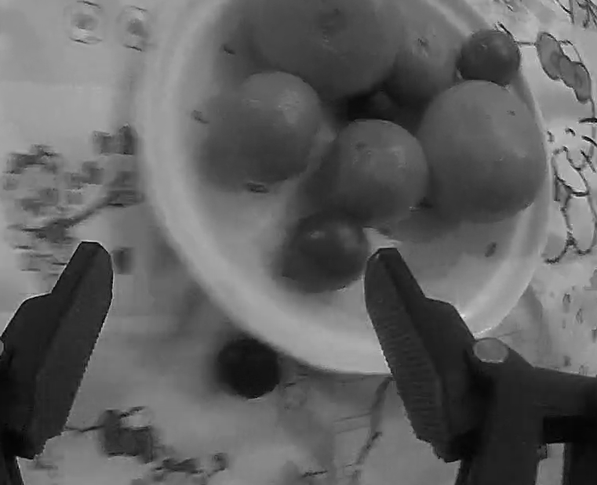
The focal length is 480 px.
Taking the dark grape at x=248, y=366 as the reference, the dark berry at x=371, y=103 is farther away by 3 cm.
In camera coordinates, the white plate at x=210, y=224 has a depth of 17 cm.
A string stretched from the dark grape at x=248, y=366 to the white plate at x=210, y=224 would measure 5 cm.
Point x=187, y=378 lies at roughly 18 cm from the camera.
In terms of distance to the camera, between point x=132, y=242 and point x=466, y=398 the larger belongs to point x=132, y=242.
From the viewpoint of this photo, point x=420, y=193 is 19 cm away.
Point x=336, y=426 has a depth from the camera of 20 cm.
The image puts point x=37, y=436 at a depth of 7 cm.
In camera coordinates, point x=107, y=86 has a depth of 17 cm.
